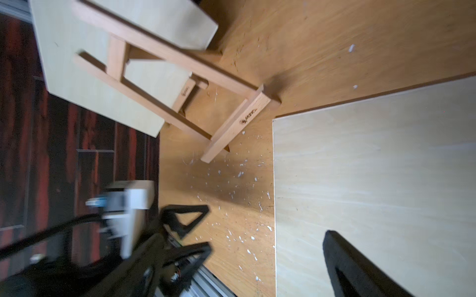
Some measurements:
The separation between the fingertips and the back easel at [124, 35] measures 24.1 centimeters.
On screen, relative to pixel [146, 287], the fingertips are higher.
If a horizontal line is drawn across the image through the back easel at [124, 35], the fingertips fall below it.
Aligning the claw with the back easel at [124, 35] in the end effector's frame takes 13.6 centimeters left and 11.1 centimeters up.
